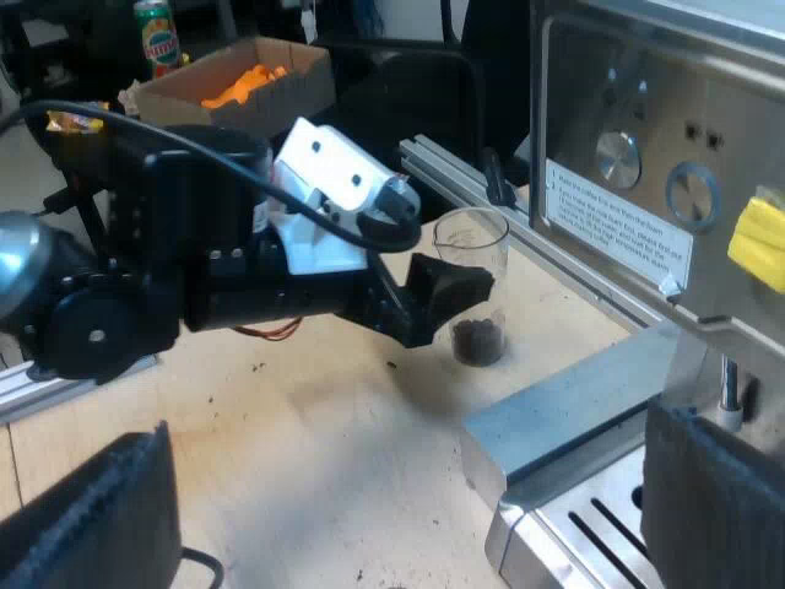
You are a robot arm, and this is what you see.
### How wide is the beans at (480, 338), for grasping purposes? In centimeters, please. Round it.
4

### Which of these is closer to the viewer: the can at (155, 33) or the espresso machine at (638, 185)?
espresso machine

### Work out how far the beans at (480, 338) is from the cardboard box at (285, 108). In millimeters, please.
610

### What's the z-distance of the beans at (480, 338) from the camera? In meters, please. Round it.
0.55

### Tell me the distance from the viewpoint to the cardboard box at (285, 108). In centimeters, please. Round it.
103

